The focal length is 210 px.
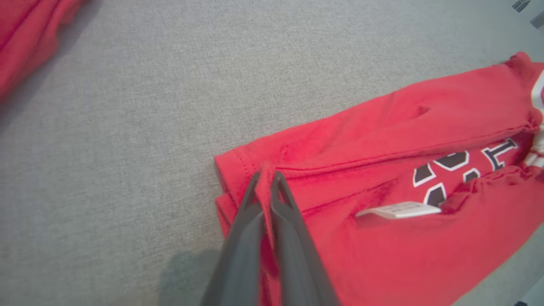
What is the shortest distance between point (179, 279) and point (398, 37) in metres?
0.300

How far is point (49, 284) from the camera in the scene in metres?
0.097

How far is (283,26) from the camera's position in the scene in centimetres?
20.1

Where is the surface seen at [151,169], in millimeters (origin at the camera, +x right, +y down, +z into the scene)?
(-71, 13, 126)

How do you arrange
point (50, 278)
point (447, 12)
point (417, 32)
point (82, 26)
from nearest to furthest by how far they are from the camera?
point (50, 278) → point (82, 26) → point (417, 32) → point (447, 12)

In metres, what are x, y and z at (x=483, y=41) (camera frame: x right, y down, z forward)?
(0.304, -0.153, 0.284)

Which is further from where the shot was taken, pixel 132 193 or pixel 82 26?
pixel 82 26

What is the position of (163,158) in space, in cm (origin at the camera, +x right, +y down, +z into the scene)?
(-6.6, 0.7, 13.0)

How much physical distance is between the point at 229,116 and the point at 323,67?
0.098m

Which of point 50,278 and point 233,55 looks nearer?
point 50,278

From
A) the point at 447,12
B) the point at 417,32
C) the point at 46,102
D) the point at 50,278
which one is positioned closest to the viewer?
the point at 50,278

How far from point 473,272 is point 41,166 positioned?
289 mm

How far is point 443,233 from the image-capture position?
14.3cm

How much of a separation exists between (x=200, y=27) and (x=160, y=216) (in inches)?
6.15

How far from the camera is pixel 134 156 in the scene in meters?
0.127

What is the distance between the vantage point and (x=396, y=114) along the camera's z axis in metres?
0.174

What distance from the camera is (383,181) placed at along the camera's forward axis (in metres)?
0.144

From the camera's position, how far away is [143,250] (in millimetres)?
111

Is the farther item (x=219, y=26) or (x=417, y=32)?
(x=417, y=32)

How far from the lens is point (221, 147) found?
0.459 ft

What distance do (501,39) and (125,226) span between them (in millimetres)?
522

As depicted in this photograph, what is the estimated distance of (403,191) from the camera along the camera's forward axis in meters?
0.151

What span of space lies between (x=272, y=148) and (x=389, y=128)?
3.54 inches
